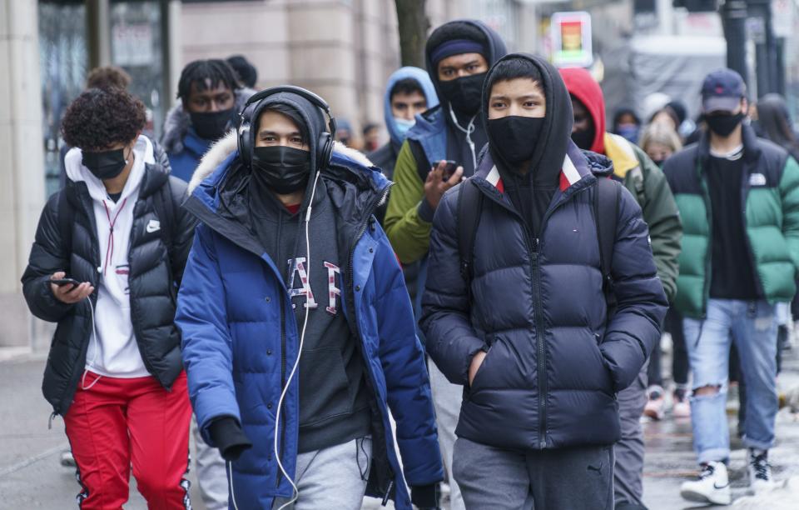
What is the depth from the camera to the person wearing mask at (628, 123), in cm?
2978.1
